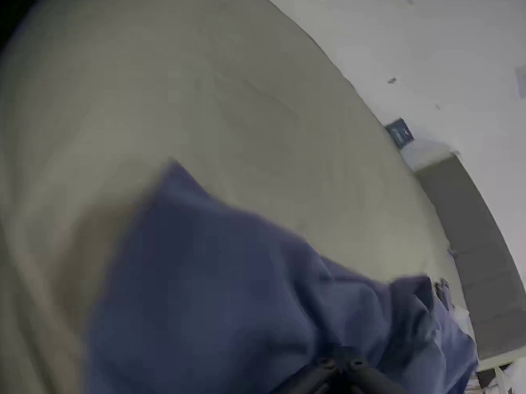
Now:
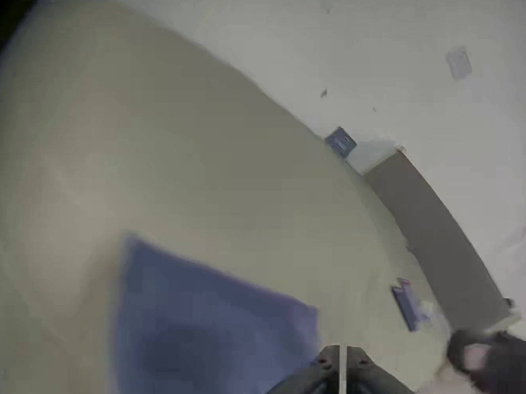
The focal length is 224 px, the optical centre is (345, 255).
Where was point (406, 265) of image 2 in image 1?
[447, 268]
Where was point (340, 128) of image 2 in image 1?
[401, 119]
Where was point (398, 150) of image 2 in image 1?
[453, 155]
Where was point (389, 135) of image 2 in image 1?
[447, 138]
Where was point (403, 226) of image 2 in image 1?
[446, 230]
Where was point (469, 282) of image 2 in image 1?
[505, 302]
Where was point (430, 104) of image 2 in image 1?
[492, 115]
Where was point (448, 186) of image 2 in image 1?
[490, 205]
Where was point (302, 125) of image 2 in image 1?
[364, 104]
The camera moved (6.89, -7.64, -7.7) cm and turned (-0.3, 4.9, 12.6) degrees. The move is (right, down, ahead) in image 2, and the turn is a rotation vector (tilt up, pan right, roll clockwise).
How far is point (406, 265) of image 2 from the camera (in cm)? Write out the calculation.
Same point in image 1: (447, 268)
Lens distortion: too large to triangulate
Depth by eye ≈ 91.1 cm
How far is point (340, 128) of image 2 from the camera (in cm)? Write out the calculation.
Same point in image 1: (401, 119)
Lens distortion: too large to triangulate
Depth by eye ≈ 114.9 cm
